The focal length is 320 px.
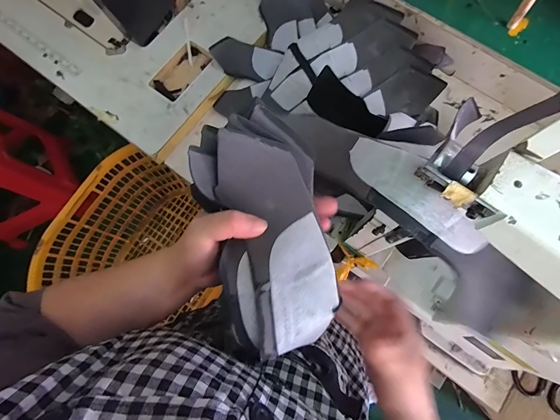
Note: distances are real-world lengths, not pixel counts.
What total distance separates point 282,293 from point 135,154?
813mm

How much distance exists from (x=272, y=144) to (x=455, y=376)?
1.820 feet

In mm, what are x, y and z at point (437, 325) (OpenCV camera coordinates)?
(280, 205, 564)

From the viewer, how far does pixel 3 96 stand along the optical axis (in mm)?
1669

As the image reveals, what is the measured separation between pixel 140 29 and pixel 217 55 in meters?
0.201

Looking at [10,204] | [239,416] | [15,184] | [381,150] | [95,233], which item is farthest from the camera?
[10,204]

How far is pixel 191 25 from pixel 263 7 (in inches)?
6.52

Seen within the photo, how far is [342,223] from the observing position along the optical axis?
58.6 centimetres

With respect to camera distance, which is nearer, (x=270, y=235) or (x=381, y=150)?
(x=270, y=235)

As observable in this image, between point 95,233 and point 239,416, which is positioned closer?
point 239,416

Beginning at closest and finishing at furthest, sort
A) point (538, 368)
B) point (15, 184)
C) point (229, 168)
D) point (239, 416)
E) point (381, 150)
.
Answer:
point (239, 416) < point (229, 168) < point (381, 150) < point (538, 368) < point (15, 184)

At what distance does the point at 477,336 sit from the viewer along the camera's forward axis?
1.589ft

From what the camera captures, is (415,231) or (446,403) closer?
(415,231)

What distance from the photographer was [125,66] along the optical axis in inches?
27.19

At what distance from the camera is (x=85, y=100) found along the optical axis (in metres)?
0.680

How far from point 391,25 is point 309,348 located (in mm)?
490

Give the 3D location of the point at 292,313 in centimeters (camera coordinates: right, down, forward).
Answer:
(1.1, 8.5, 26.1)

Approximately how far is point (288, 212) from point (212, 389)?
147 mm

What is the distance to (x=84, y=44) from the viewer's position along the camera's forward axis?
72.3 cm

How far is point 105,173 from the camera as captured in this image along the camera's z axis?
0.892 meters

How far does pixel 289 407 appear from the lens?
257mm

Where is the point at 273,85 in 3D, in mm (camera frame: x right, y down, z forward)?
(-11, -223, 564)

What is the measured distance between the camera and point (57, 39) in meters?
0.738
